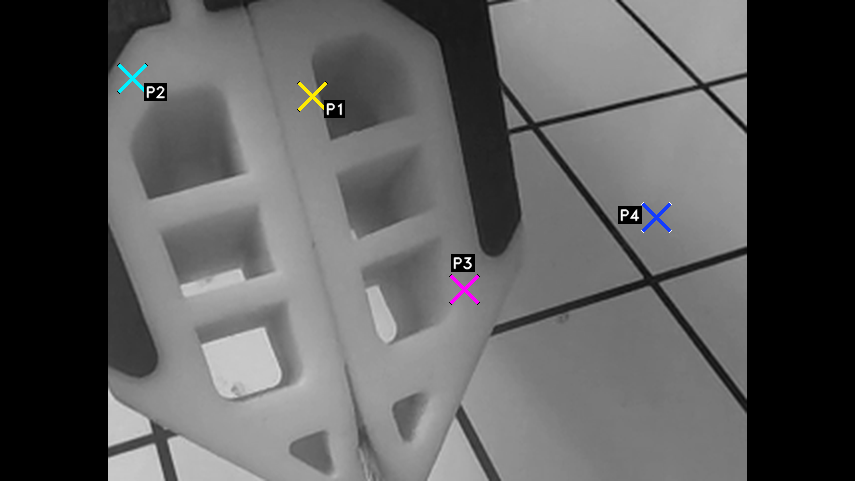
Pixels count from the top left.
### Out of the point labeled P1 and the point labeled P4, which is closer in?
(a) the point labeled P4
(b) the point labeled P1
b

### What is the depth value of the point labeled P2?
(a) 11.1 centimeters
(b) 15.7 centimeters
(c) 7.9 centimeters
c

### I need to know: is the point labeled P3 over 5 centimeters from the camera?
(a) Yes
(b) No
a

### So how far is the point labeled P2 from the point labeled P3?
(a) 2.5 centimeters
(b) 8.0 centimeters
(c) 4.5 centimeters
c

